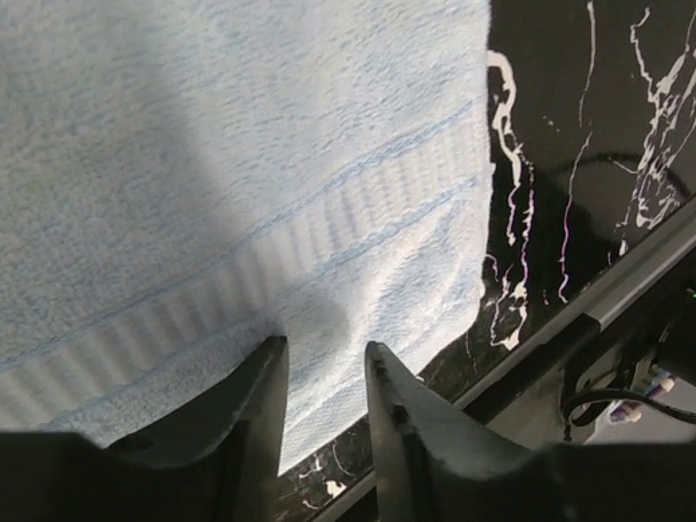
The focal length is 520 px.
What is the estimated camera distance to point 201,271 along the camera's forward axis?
124mm

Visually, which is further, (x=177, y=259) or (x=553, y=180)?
(x=553, y=180)

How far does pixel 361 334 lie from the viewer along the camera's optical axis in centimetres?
16.3

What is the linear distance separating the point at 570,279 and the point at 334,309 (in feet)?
0.495

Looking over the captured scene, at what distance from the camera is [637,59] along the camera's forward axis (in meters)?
0.208

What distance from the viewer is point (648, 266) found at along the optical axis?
311mm

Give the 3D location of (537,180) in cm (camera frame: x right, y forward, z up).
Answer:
(7.1, 20.1, 3.0)

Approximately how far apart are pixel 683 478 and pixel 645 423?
463mm

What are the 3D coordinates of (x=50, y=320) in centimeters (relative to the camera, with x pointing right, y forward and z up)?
(-6.3, 10.8, -1.2)

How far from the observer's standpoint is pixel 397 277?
0.162 m

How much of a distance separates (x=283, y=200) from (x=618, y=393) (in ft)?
0.891

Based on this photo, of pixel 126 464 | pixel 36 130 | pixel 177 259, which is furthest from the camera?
pixel 177 259

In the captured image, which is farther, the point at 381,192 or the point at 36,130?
the point at 381,192

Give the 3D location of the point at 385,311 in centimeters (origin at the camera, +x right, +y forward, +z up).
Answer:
(1.2, 16.5, -1.6)

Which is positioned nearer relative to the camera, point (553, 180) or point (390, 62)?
point (390, 62)

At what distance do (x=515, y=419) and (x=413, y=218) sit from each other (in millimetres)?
169

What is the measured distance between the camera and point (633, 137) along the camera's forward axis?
0.232m

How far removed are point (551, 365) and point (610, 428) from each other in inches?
6.02

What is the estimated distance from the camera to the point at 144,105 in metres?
0.101

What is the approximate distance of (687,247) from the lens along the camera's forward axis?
1.078 feet

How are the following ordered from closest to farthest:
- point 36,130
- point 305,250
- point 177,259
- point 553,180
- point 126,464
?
point 126,464 → point 36,130 → point 177,259 → point 305,250 → point 553,180

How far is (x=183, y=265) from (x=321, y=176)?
41mm

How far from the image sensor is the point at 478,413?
257mm
